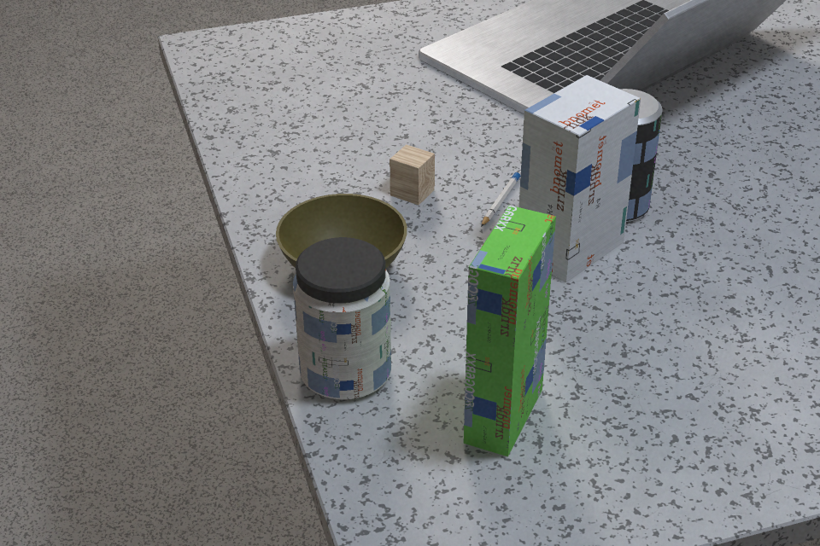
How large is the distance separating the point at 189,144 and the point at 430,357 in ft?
5.53

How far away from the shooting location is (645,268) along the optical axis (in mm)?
1242

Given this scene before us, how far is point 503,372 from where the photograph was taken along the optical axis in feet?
3.25

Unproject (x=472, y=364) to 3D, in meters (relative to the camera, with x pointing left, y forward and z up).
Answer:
(-0.049, 1.000, -0.071)

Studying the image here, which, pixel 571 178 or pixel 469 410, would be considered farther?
pixel 571 178

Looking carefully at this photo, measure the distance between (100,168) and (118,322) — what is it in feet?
1.67

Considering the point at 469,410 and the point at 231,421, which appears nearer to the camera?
the point at 469,410

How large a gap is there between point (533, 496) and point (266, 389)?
1156mm

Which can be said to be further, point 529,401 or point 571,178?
point 571,178

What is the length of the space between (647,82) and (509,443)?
0.61 metres

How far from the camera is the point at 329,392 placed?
1.09 meters

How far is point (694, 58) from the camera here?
1539 millimetres

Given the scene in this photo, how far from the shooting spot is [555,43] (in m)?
1.58

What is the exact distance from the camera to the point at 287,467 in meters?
1.98

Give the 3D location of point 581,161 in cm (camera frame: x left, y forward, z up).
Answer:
(-15.3, 114.6, 9.9)

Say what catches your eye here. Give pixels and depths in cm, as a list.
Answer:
- block (412, 174): 130.9 cm
- box (580, 169): 115.0 cm

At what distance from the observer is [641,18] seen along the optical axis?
64.25 inches

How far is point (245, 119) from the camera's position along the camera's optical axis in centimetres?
146.7
